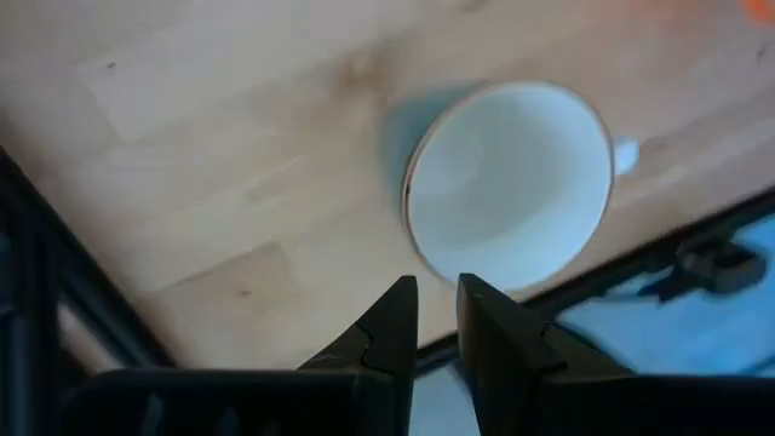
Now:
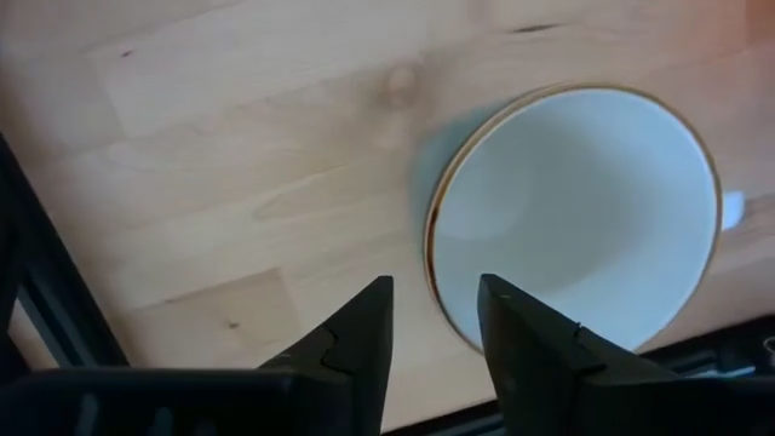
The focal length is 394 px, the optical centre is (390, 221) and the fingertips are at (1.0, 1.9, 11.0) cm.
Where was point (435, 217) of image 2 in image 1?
[408, 190]
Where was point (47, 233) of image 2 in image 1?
[68, 238]
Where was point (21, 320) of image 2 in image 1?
[65, 318]
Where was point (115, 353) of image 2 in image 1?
[144, 331]
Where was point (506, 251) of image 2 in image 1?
[466, 205]
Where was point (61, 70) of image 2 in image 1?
[52, 87]
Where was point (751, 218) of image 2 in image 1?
[642, 160]
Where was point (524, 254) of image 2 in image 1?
[479, 207]
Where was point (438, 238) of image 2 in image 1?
[411, 206]
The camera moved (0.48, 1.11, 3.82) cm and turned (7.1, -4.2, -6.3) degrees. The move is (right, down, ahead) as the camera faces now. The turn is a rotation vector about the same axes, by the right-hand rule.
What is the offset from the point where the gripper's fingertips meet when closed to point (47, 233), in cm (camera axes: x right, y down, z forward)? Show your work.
Match in image 1: (68, 238)
Lens distortion: small
Without the rotation = (68, 238) rotated by (-7.1, 4.2, 6.3) degrees = (109, 253)
Shift in x = 109 - 47 = 62 px
Pixels from centre = 109 - 390 = -281 px
Depth = (focal length * move right - pixels from centre * move ahead) / shift = (394 * 0.48 - (-281) * 3.82) / 62 = (189.12 - (-1073.42)) / 62 = 1262.54 / 62 = 20.4 cm
Right of the camera: about -18.1 cm
Down from the camera: about 0.6 cm
From the fingertips = (right, down, depth) - fingertips = (-18.1, 0.6, 20.4) - (1.0, 1.9, 11.0) = (-19.1, -1.3, 9.4) cm
Between the fingers? no
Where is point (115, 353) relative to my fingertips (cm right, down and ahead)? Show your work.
Match in image 1: (144, 331)
Lens distortion: small
Without the rotation = (144, 331) rotated by (-7.1, 4.2, 6.3) degrees = (161, 353)
Shift in x = 161 - 115 = 46 px
Pixels from centre = 161 - 390 = -229 px
Depth = (focal length * move right - pixels from centre * move ahead) / shift = (394 * 0.48 - (-229) * 3.82) / 46 = (189.12 - (-874.78)) / 46 = 1063.9 / 46 = 23.1 cm
Right of the camera: about -16.4 cm
Down from the camera: about 7.8 cm
From the fingertips = (right, down, depth) - fingertips = (-16.4, 7.8, 23.1) - (1.0, 1.9, 11.0) = (-17.4, 5.9, 12.1) cm
Between the fingers? no
